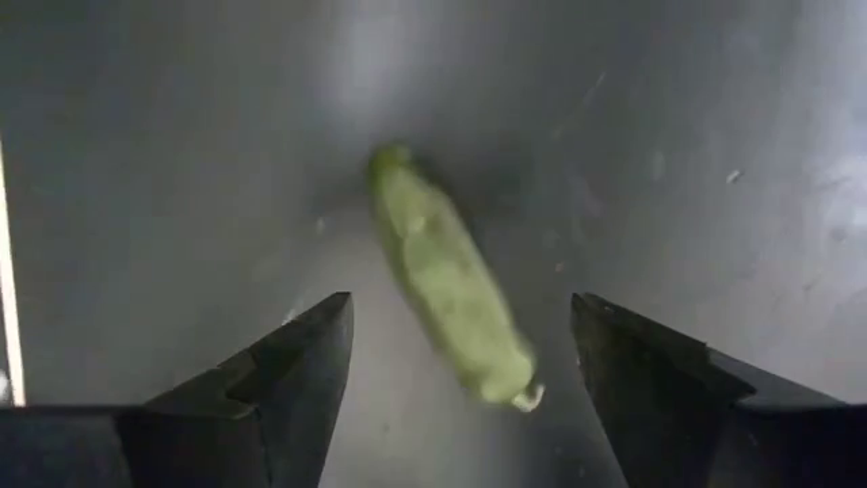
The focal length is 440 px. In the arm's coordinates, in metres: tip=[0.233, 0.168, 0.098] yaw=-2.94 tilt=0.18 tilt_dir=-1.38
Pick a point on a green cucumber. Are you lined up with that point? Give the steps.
Green cucumber: pixel (447, 282)
Going straight down, the gripper lands at: (455, 250)
Gap right in the image ≈ -0.004 m
Gap up in the image ≈ -0.014 m
Image right, in the arm's axes = (cos(yaw), sin(yaw)) = (cos(-2.94), sin(-2.94)) = (-0.980, -0.200)
Image up, in the arm's axes = (-sin(yaw), cos(yaw)) = (0.200, -0.980)
Move = gap right × image right + gap up × image up = -0.004 × (-0.980, -0.200) + (-0.014) × (0.200, -0.980) = (0.001, 0.015) m
Target = tip + move = (0.233, 0.168) + (0.001, 0.015) = (0.234, 0.183) m
Distance to move = √(0.001² + 0.015²) = 0.015 m
Lined up (within 0.02 m)? 0.015 < 0.02, so yes
